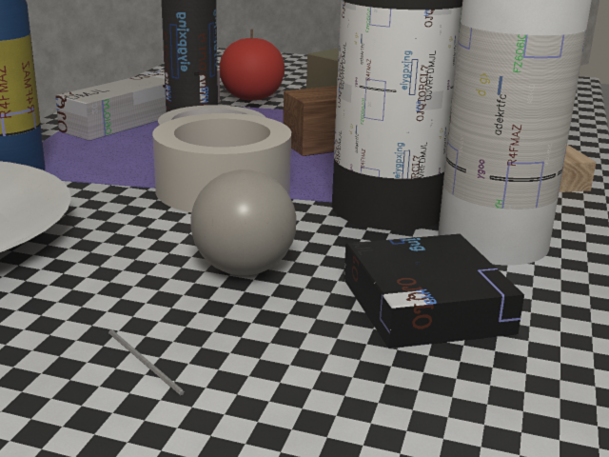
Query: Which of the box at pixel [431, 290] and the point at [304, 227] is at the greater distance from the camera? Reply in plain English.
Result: Measured from the camera, the farther of the box at pixel [431, 290] and the point at [304, 227] is the point at [304, 227].
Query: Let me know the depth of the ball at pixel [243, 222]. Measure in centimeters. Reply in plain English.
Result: Relative to the camera, the ball at pixel [243, 222] sits at a depth of 46.6cm.
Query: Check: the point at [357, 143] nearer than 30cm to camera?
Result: no
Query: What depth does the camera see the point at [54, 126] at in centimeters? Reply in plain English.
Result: The point at [54, 126] has a depth from the camera of 79.3cm.
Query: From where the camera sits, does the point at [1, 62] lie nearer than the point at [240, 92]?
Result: yes
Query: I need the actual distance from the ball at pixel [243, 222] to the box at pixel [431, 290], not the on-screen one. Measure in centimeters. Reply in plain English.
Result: As the crow flies, the ball at pixel [243, 222] to the box at pixel [431, 290] is 11.6cm.
